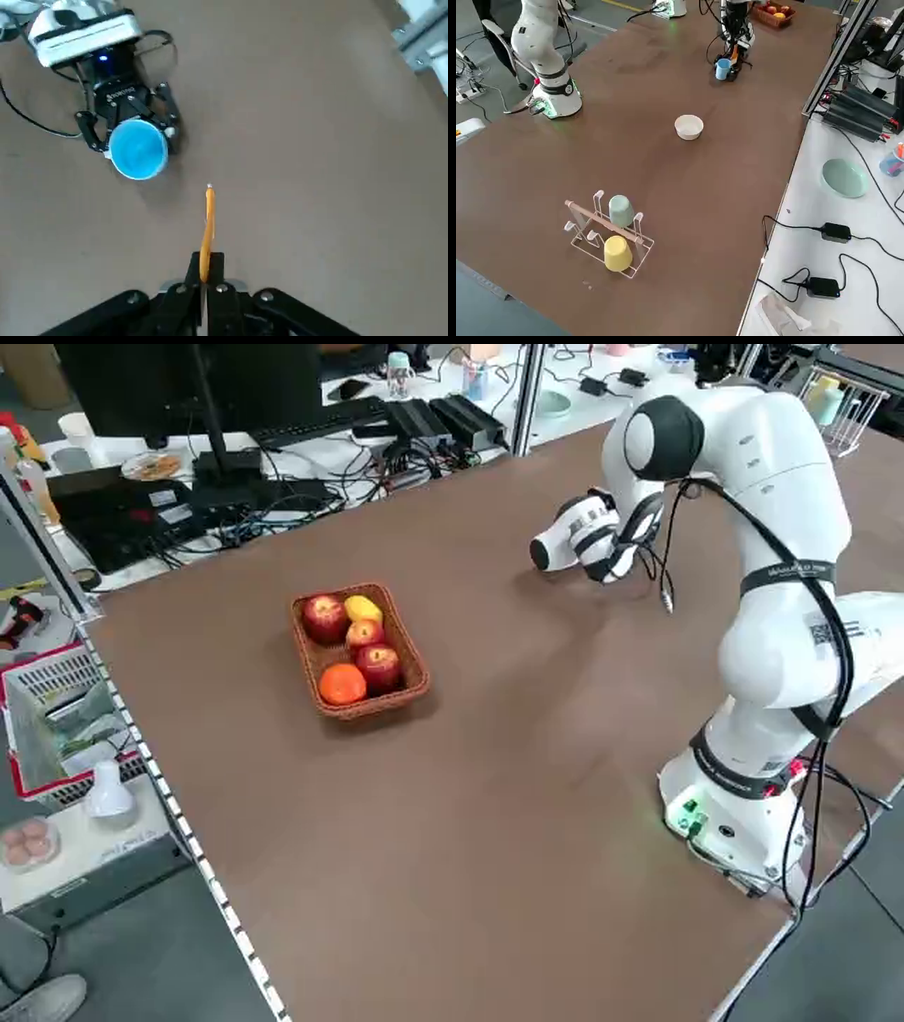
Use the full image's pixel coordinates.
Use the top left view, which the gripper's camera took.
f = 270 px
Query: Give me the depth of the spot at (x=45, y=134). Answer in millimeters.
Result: around 446 millimeters
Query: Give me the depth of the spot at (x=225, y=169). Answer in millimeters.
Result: around 435 millimeters
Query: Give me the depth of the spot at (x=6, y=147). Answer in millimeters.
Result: around 446 millimeters
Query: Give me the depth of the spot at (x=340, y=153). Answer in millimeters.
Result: around 433 millimeters
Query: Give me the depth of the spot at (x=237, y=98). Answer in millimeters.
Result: around 443 millimeters
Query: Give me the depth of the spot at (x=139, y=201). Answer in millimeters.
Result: around 435 millimeters
